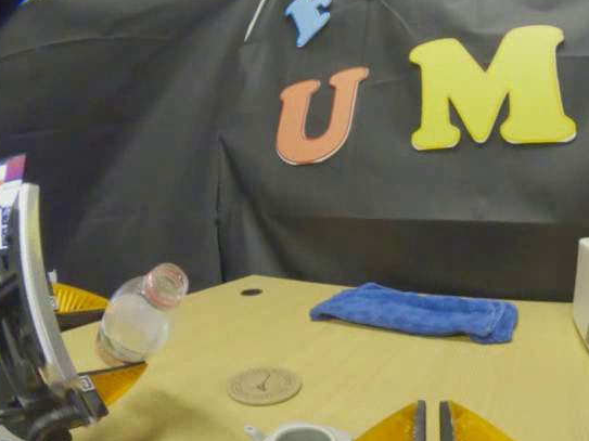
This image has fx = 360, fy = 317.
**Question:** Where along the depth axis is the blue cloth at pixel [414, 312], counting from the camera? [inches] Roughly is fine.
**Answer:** 22 in.

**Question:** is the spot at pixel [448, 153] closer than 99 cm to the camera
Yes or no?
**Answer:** Yes.

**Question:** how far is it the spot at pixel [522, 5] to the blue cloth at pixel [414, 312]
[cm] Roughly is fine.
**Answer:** 80 cm.

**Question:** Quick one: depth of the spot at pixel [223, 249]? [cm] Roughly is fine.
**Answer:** 124 cm.

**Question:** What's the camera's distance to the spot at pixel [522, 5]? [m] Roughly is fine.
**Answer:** 0.52 m.

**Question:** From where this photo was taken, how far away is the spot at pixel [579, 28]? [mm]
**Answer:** 415 mm.

